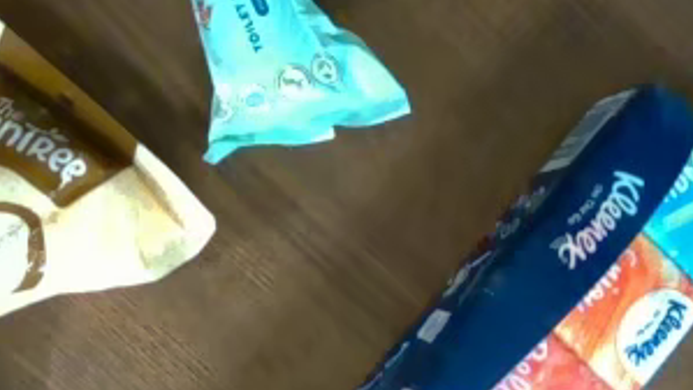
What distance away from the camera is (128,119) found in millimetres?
314

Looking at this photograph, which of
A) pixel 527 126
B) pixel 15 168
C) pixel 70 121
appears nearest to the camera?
pixel 15 168

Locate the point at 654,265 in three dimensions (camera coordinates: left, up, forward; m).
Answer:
(-0.116, -0.027, 0.291)

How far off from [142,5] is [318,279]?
0.14 m

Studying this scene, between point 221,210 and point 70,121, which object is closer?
point 70,121

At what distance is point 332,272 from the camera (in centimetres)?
32.6

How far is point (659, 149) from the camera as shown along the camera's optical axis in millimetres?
297

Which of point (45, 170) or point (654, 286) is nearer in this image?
point (45, 170)

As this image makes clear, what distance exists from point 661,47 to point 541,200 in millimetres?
118

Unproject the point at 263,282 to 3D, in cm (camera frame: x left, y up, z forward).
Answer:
(3.6, -3.7, 32.0)

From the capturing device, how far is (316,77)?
28.1 cm

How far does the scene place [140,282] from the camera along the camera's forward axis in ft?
0.95

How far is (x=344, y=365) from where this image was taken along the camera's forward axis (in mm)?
325

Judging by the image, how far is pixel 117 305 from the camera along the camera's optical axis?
0.31 meters

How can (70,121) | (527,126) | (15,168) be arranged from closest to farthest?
(15,168) < (70,121) < (527,126)

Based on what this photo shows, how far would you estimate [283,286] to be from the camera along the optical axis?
0.32 metres

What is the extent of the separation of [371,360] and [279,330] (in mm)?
42

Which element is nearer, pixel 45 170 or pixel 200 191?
pixel 45 170

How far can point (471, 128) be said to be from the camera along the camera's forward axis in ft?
1.12

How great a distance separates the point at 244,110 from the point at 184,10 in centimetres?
6.8

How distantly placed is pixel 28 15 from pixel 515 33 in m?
0.21

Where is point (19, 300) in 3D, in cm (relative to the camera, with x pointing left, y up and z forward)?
(12.5, -4.0, 28.4)

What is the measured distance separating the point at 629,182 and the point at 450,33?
104 mm
